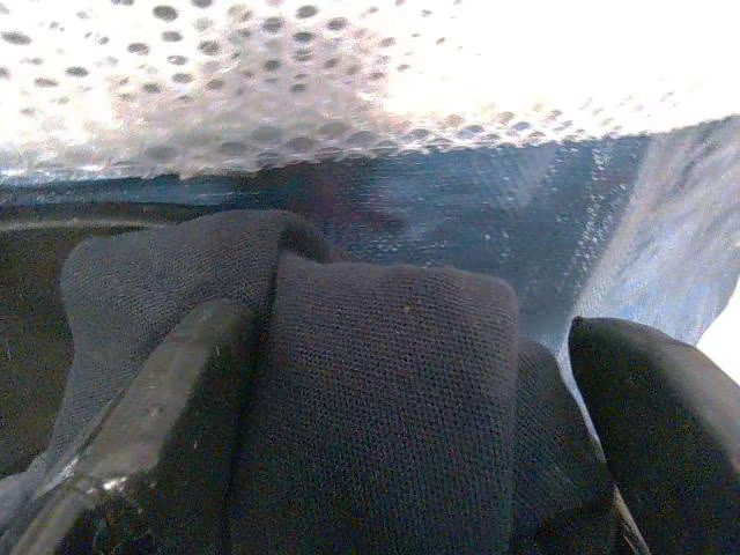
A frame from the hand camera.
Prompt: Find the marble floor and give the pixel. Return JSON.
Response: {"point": null}

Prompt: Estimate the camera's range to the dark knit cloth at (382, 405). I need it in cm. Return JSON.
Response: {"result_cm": 7.6}

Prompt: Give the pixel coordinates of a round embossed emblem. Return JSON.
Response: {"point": null}

